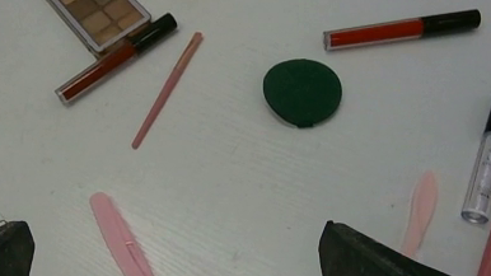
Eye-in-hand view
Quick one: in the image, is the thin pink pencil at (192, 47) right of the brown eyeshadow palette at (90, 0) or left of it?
right
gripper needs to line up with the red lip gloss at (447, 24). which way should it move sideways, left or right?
right
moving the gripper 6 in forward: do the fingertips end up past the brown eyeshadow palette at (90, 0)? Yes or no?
no
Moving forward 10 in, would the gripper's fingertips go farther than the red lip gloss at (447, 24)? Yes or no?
yes
